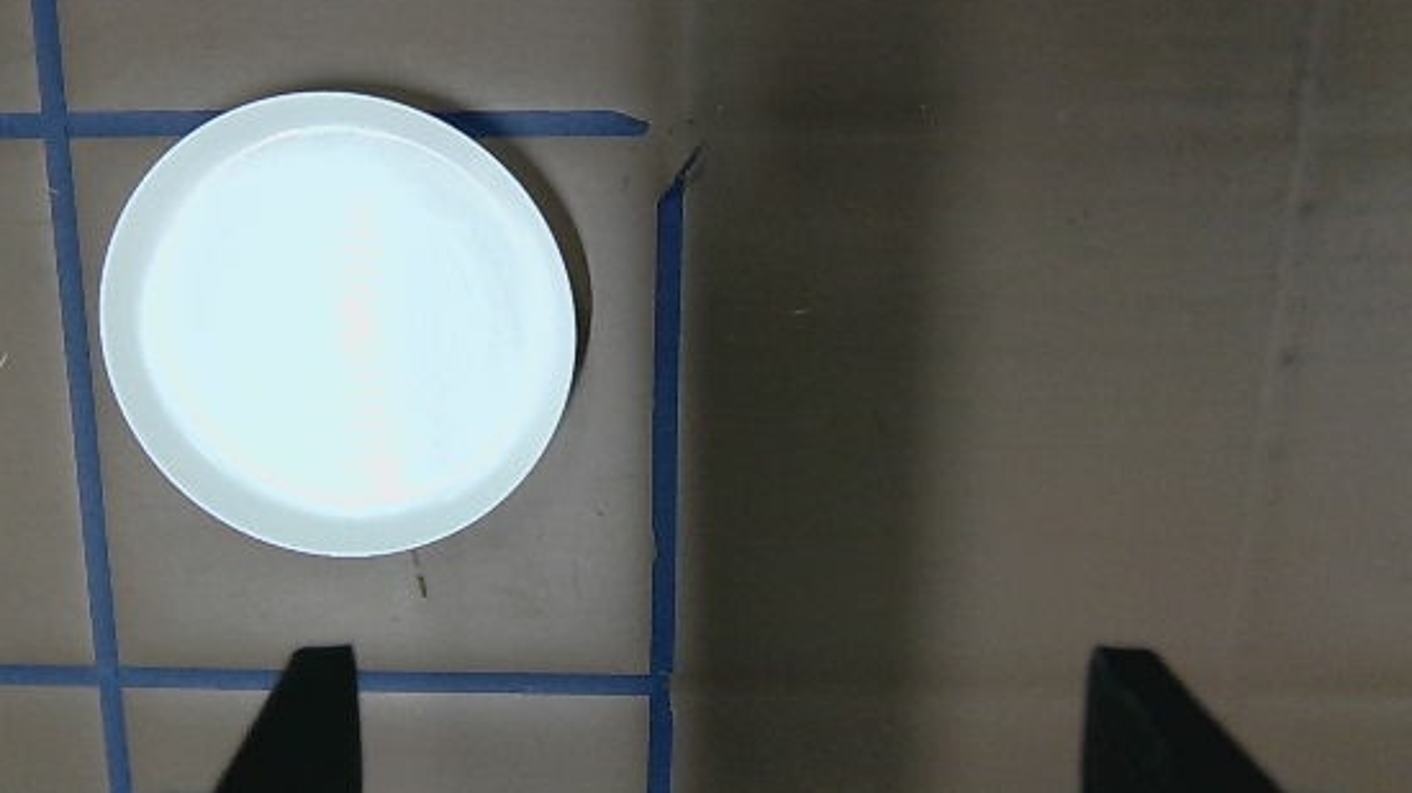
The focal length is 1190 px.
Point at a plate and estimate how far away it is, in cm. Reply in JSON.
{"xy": [337, 301], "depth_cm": 46.3}
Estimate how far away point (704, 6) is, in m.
0.437
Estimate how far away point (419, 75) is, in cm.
44.6
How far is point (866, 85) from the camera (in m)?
0.440
